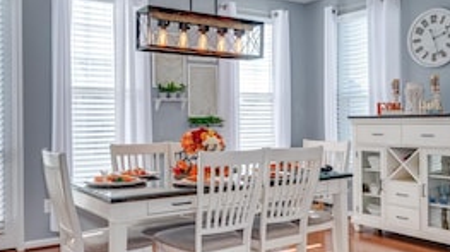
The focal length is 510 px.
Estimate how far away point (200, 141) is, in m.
3.324
